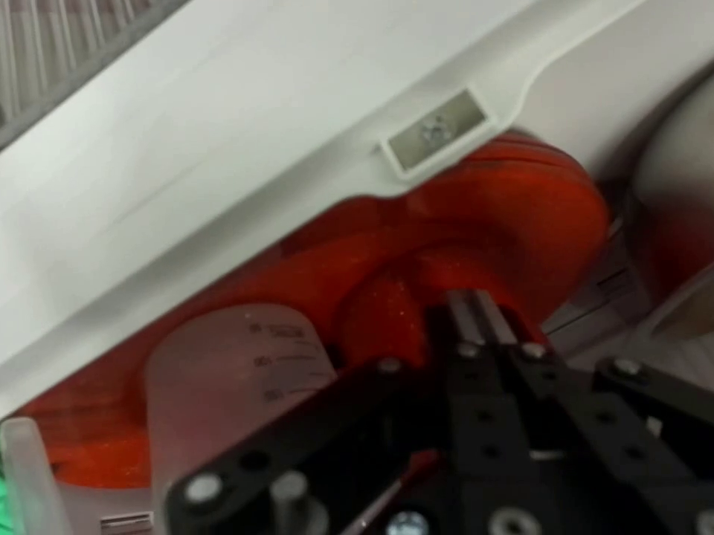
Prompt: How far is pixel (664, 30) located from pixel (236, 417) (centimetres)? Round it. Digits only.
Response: 20

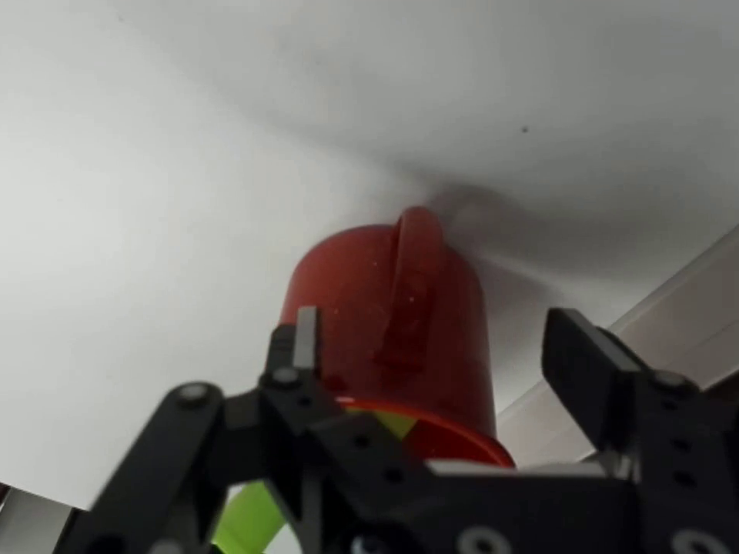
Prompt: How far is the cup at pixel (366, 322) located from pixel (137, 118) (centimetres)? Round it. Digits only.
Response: 11

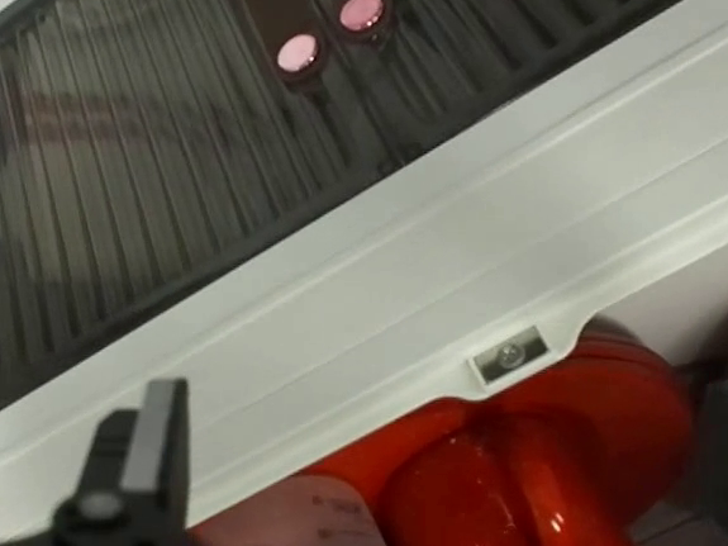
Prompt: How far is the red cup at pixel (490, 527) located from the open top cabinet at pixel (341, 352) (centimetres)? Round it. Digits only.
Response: 11

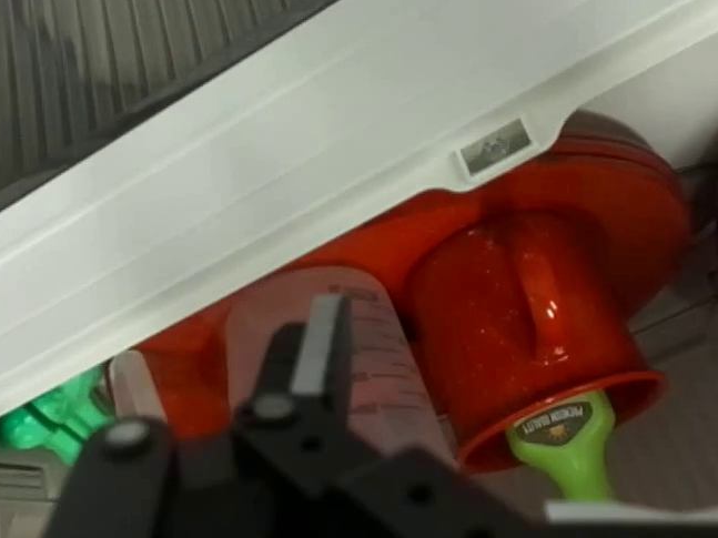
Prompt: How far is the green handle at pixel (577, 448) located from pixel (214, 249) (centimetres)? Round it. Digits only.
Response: 16

